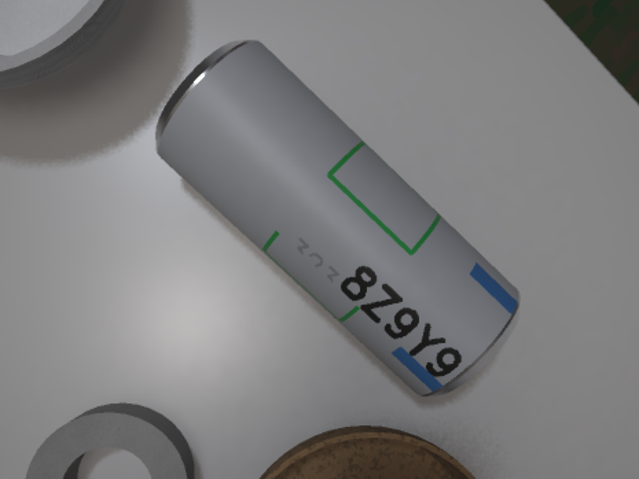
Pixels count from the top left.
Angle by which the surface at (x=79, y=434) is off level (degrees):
0°
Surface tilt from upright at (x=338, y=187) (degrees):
81°
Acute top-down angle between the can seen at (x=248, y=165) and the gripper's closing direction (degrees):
42°
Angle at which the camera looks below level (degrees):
84°
